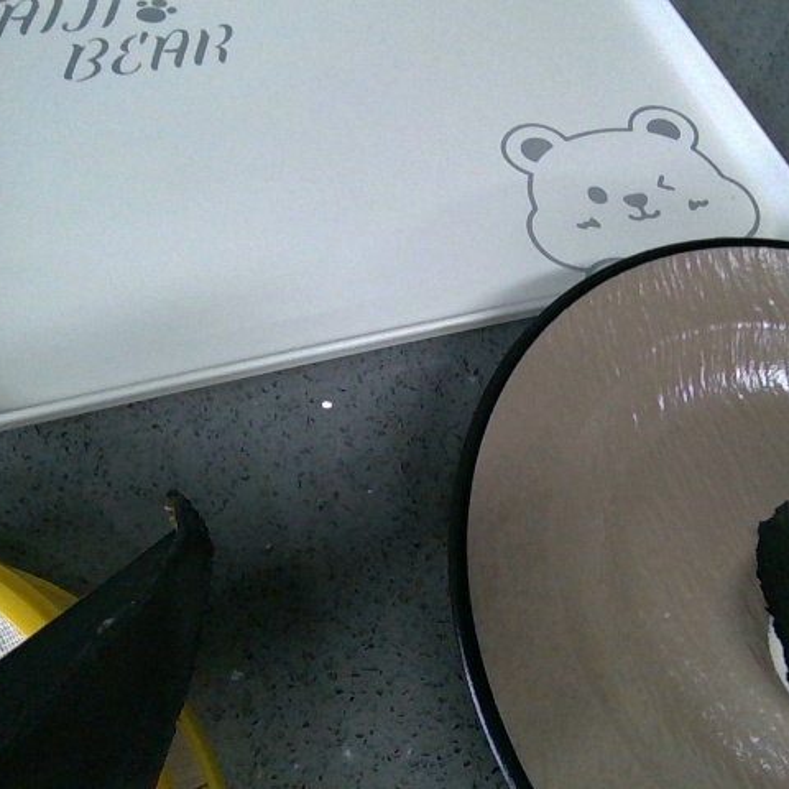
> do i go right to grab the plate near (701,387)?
yes
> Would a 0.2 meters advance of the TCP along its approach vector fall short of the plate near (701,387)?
no
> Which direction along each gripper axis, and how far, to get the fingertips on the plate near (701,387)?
right: 0.085 meters, down: 0.034 meters, forward: 0.113 meters
